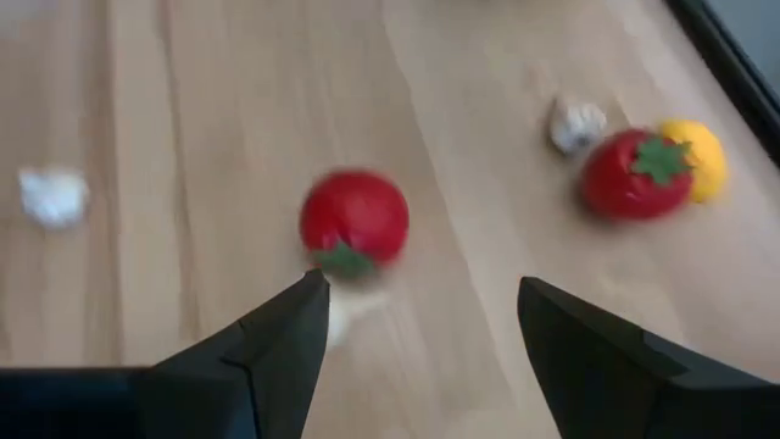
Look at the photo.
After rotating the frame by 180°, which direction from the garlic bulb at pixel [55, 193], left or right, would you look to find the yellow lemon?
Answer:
left
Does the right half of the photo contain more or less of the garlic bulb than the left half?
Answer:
less
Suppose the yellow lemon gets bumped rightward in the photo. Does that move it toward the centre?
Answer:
no
